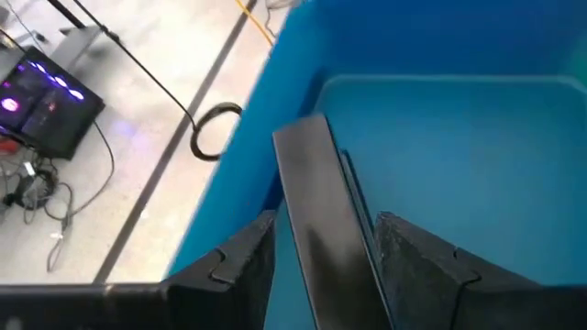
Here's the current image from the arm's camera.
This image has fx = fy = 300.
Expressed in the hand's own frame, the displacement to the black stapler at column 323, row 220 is 0.001 metres right, 0.008 metres down and 0.014 metres forward.
